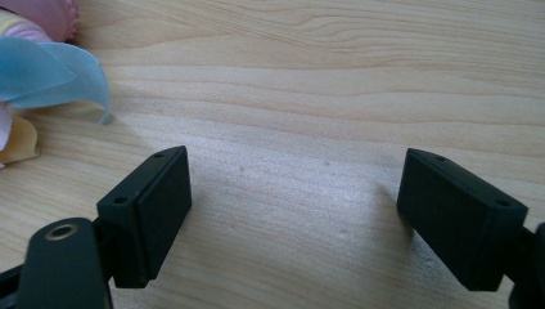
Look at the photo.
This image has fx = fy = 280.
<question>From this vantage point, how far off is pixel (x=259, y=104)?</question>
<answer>That's 12.2 centimeters.</answer>
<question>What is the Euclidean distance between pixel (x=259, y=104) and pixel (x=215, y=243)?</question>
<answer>roughly 6.0 centimeters</answer>
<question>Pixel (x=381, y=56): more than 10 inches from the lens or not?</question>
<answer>no</answer>
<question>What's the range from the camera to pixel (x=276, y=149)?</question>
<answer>Maybe 11.2 centimeters.</answer>
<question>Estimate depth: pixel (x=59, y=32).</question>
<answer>Looks like 12.1 centimeters.</answer>
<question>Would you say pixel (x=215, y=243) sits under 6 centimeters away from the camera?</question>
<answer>no</answer>
